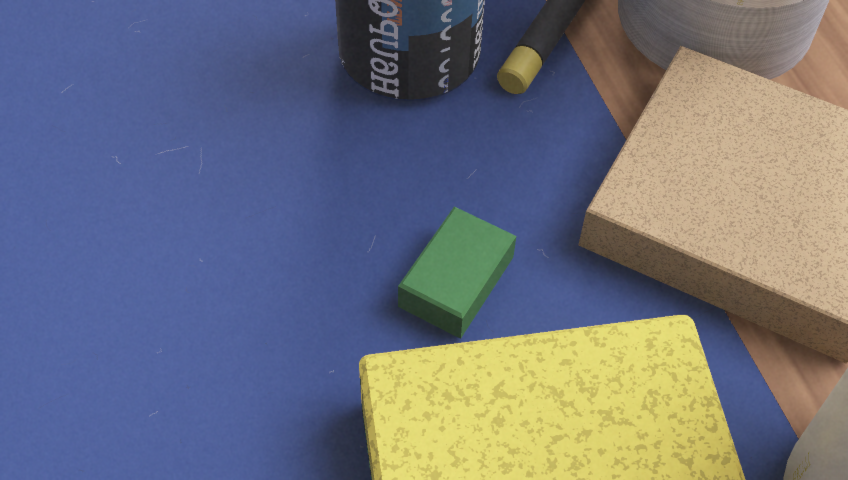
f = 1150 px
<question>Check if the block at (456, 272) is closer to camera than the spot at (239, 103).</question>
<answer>yes</answer>
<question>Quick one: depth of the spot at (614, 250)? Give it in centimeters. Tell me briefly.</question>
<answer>Estimated at 38 cm.</answer>
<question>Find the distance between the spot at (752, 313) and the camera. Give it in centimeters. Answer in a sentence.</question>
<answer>The depth is 37 cm.</answer>
